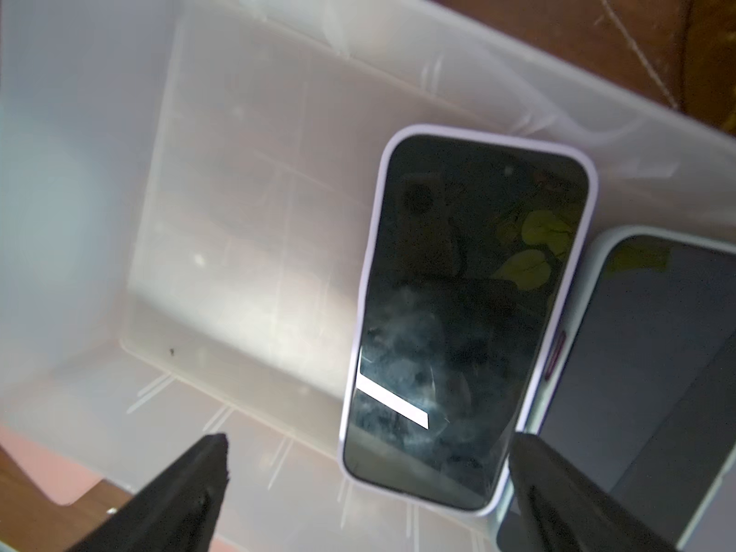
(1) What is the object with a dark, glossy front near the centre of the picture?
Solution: A smartphone
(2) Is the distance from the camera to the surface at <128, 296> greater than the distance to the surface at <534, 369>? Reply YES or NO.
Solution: YES.
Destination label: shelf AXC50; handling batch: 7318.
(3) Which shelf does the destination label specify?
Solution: The destination label specifies shelf AXC50.
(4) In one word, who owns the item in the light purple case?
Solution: Unknown
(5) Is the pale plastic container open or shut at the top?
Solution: Open at the top
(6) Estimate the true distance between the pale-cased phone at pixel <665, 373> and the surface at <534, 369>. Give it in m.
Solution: 0.050
